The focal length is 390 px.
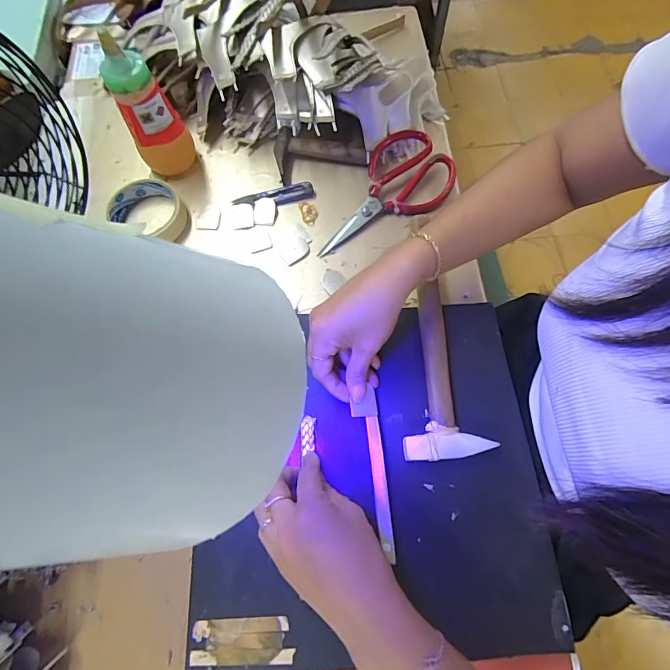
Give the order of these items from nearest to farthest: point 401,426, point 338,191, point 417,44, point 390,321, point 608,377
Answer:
point 608,377, point 390,321, point 401,426, point 338,191, point 417,44

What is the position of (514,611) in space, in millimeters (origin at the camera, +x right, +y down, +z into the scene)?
(145, 224, 319)

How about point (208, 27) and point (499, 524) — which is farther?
point (208, 27)

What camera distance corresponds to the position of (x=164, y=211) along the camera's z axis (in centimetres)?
48.8

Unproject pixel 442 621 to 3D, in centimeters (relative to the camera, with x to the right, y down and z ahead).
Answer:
(8.6, 22.8, 31.3)

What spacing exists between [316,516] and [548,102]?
1.69 metres

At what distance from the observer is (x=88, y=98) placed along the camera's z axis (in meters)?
0.55

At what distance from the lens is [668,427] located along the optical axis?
0.19 meters

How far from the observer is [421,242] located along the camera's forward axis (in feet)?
1.08

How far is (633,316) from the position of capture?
0.682 ft

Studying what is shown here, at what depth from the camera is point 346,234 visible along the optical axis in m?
0.46

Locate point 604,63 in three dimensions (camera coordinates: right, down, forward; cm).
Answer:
(95.2, -95.8, 138.9)

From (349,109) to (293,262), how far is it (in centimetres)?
20.5

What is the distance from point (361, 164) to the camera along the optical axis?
0.49 m

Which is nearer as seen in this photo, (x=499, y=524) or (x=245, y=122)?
(x=499, y=524)

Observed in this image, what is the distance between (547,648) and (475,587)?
66mm

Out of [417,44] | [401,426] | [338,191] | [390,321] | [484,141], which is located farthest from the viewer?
[484,141]

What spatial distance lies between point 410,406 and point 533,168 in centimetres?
24.3

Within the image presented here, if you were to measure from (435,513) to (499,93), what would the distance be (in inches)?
64.66

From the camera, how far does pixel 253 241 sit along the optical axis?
0.47 metres

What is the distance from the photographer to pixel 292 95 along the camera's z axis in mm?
448

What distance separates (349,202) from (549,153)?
0.715ft

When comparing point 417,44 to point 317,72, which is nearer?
point 317,72
